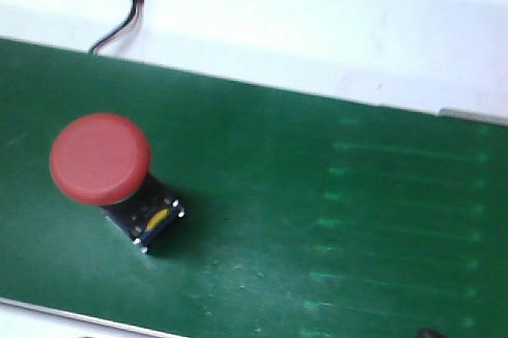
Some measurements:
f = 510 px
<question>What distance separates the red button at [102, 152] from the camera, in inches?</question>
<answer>about 7.8 in</answer>
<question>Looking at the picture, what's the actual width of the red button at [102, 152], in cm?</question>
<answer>about 3.8 cm</answer>
